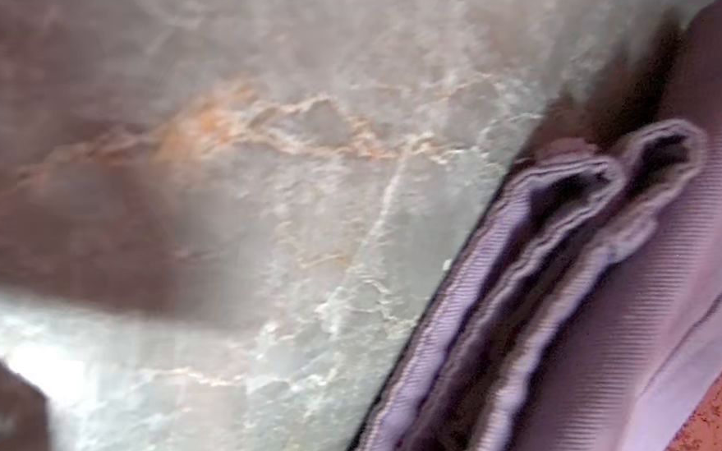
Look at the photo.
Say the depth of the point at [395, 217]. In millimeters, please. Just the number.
146

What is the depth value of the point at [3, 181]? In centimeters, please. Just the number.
6.4

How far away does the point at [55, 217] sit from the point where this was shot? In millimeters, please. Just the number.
72

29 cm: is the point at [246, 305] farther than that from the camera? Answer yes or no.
No.

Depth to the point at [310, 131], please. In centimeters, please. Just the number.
10.9

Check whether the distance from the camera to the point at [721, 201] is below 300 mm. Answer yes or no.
Yes.

